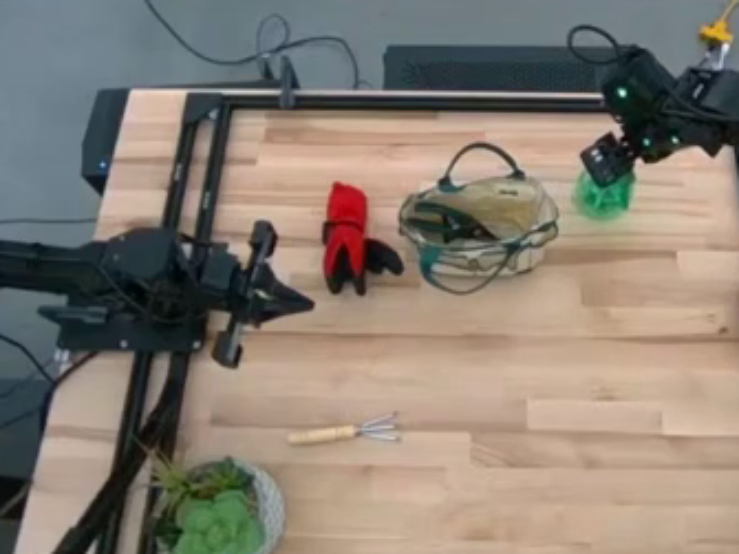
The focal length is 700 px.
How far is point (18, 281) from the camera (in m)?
0.917
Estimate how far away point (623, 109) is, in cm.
89.4
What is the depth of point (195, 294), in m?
0.843
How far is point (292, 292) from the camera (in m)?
0.866
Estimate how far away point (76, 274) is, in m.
0.855
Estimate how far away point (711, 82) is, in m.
0.767
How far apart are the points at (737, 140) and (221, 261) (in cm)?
59.1
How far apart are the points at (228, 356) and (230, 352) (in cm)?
0.5
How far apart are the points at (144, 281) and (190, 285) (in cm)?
6.2
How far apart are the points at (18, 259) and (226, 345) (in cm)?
29.3
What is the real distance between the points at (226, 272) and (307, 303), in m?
0.114
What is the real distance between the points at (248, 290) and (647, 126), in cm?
53.4
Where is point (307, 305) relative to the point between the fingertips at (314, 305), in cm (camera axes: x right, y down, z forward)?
-0.7, -0.1, -0.7
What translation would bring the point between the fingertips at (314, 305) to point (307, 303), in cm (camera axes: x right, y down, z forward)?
-0.9, -0.2, 0.4
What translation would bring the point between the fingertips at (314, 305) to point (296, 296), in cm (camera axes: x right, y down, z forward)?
-2.1, -1.2, -0.5
